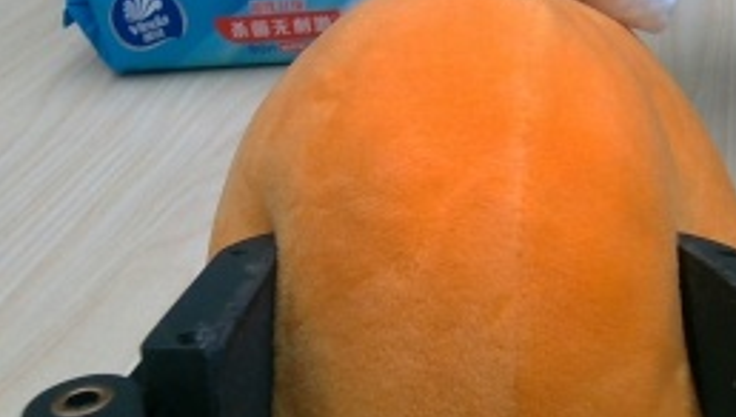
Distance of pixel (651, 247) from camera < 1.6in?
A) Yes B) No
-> B
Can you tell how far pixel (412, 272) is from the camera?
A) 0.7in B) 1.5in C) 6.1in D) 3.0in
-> D
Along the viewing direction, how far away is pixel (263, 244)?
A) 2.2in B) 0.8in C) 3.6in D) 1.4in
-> C
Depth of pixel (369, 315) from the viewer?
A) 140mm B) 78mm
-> B
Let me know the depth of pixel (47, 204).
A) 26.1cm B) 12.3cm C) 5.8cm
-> A
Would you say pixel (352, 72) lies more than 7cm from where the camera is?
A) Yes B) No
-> A
